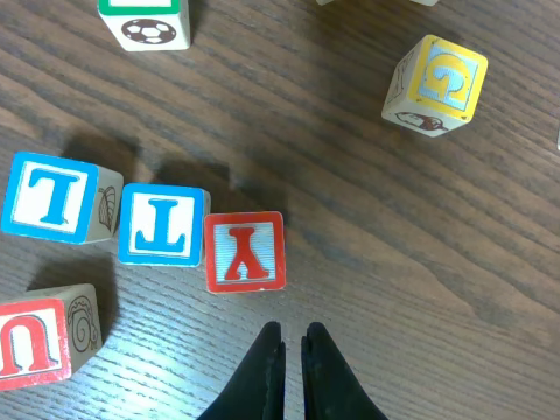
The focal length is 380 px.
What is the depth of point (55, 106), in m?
0.166
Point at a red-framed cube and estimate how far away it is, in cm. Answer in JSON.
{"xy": [245, 243], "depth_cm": 14.5}
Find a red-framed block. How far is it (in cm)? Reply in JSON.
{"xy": [22, 331], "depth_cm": 13.4}
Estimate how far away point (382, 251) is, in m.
0.182
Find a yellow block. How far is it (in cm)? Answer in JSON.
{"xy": [449, 65], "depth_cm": 15.6}
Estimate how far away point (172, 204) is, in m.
0.142
